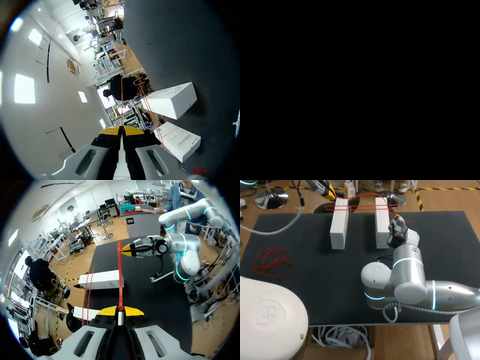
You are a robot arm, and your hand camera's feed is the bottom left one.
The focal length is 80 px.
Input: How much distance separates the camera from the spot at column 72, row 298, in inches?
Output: 56.6 inches from the camera.
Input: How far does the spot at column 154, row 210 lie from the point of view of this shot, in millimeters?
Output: It's roughly 1299 millimeters from the lens.
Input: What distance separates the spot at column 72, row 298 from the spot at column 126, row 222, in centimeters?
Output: Roughly 204.1 centimeters.
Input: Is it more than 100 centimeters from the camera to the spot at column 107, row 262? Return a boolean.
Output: false
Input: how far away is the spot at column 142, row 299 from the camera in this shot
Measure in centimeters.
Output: 42.6 centimeters, roughly.
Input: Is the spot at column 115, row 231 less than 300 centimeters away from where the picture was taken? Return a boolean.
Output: true
